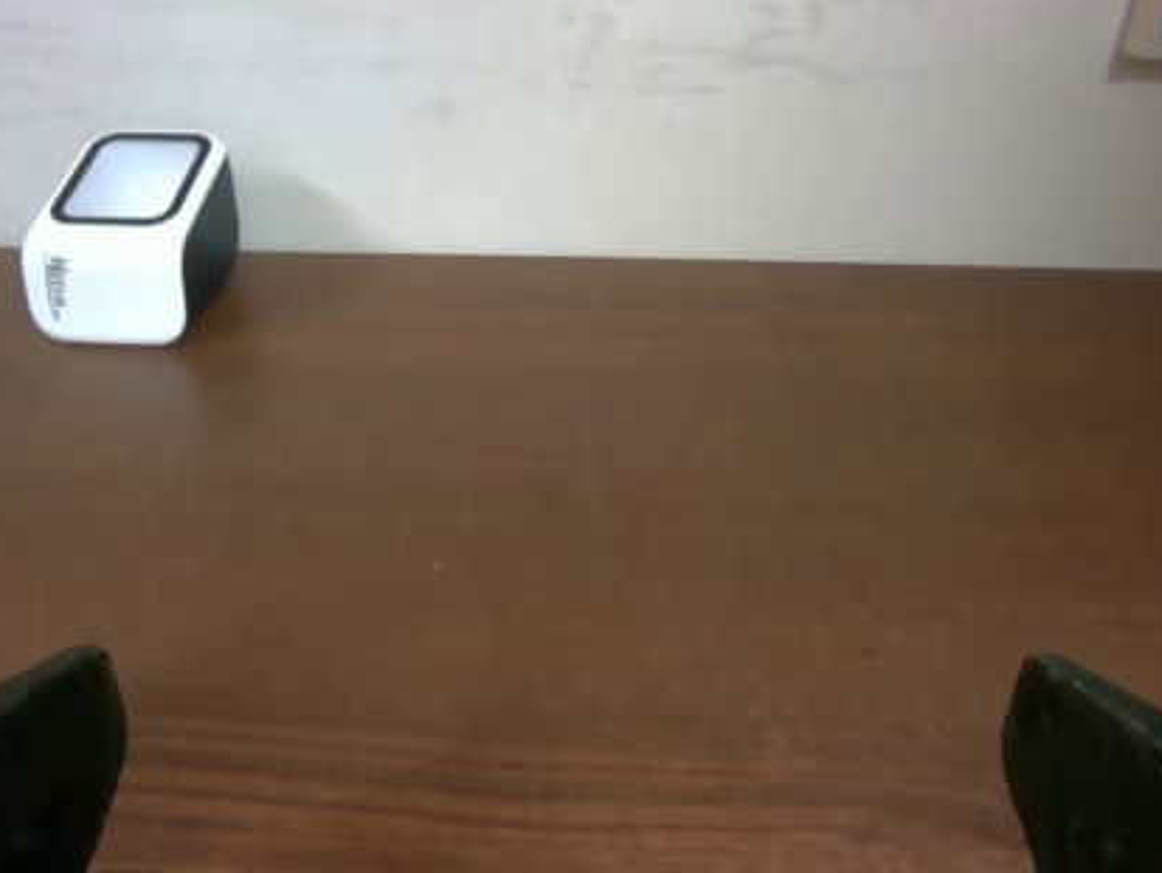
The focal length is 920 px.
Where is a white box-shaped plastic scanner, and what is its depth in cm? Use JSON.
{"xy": [133, 229], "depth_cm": 49.3}
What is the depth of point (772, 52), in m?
0.56
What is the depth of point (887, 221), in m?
0.62
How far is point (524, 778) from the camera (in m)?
0.28
